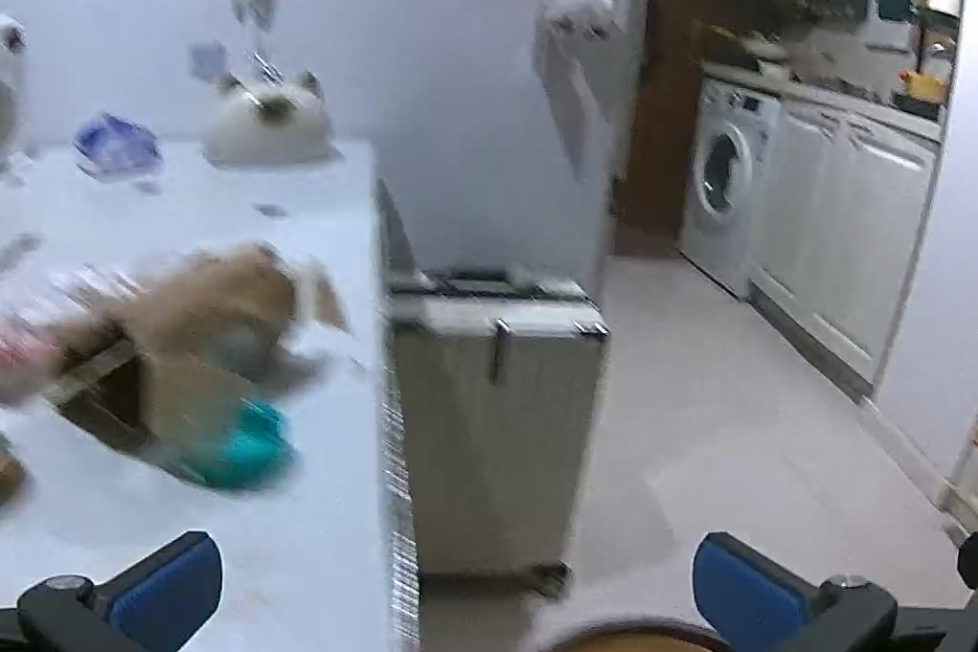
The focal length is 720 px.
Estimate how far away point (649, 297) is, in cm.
264.0
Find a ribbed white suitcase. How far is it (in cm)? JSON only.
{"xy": [498, 362], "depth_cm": 102.7}
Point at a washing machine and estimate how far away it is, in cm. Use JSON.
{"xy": [738, 121], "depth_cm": 259.2}
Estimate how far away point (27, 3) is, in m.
0.90
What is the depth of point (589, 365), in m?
1.04
